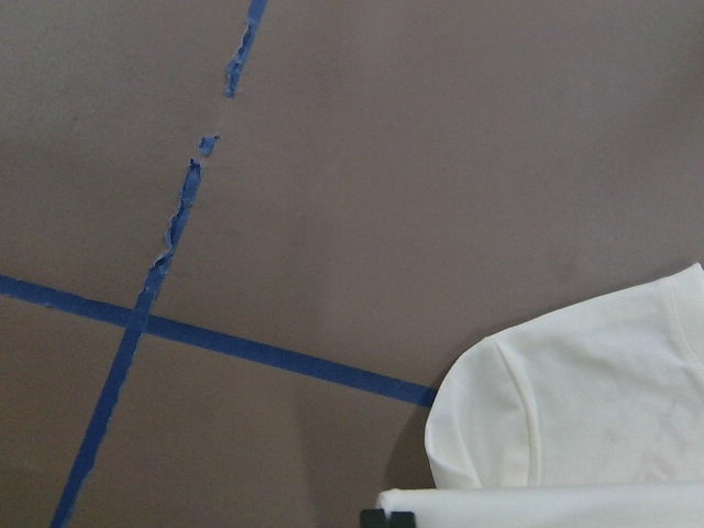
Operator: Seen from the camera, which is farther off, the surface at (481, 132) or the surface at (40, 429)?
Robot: My answer is the surface at (481, 132).
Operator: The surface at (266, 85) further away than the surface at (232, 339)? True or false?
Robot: true
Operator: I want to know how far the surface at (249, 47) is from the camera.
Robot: 32.5cm from the camera.
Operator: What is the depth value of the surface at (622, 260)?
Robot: About 29.7cm.
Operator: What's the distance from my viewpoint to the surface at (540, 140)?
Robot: Roughly 31.6cm from the viewpoint.
